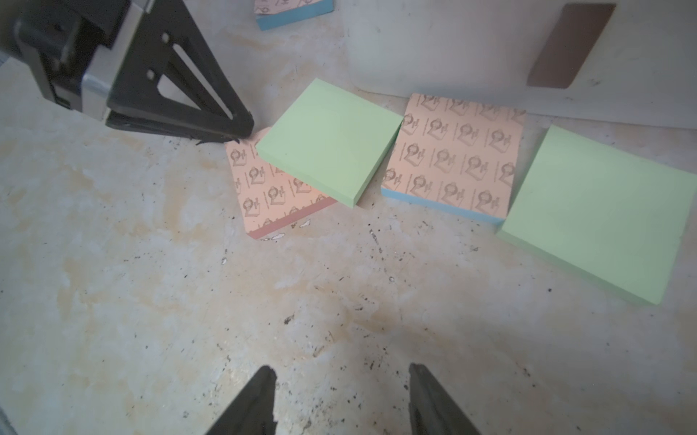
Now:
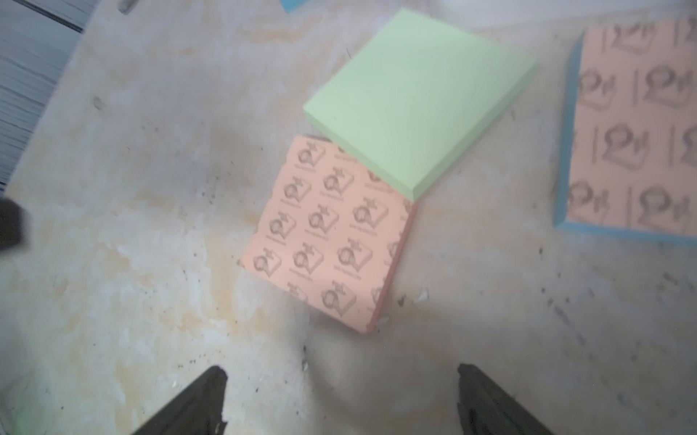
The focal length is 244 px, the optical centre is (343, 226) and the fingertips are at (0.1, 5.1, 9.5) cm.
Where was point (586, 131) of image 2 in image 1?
[400, 144]
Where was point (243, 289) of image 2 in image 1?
[188, 210]
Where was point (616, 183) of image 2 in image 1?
[406, 171]
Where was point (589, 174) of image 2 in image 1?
[396, 165]
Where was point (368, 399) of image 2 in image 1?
[260, 281]
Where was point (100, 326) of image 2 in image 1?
[53, 229]
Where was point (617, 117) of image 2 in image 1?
[414, 139]
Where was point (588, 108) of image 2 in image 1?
[404, 132]
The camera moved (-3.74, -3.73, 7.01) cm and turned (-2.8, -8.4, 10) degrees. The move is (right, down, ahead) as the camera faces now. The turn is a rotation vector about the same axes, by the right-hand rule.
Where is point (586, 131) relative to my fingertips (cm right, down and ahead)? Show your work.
Match in image 1: (400, 144)
Lens distortion: small
With the camera's turn undone = (400, 144) rotated by (2.8, 8.4, -10) degrees = (423, 114)
Parallax in x = 423 - 586 = -163 px
Pixels from centre = 423 - 343 = 80 px
Depth = (focal length * move right - pixels from centre * move ahead) / parallax = (244 * (-3.74) - 80 * 7.01) / (-163) = (-912.56 - 560.8) / (-163) = -1473.36 / (-163) = 9.0 cm
Right of the camera: about 9.0 cm
Down from the camera: about -3.3 cm
From the fingertips = (right, down, depth) - fingertips = (9.0, -3.3, 9.0) - (0.1, 5.1, 9.5) = (8.9, -8.4, -0.5) cm
Between the fingers? no
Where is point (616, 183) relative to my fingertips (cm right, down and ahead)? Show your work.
Match in image 1: (406, 171)
Lens distortion: small
With the camera's turn undone = (406, 171) rotated by (2.8, 8.4, -10) degrees = (434, 141)
Parallax in x = 434 - 616 = -182 px
Pixels from centre = 434 - 343 = 91 px
Depth = (focal length * move right - pixels from centre * move ahead) / parallax = (244 * (-3.74) - 91 * 7.01) / (-182) = (-912.56 - 637.91) / (-182) = -1550.47 / (-182) = 8.5 cm
Right of the camera = (x - centre x) * depth / focal length = (616 - 343) * 8.5 / 244 = 9.5 cm
Down from the camera = (y - centre y) * depth / focal length = (183 - 226) * 8.5 / 244 = -1.5 cm
From the fingertips = (right, down, depth) - fingertips = (9.5, -1.5, 8.5) - (0.1, 5.1, 9.5) = (9.4, -6.6, -1.0) cm
Between the fingers? no
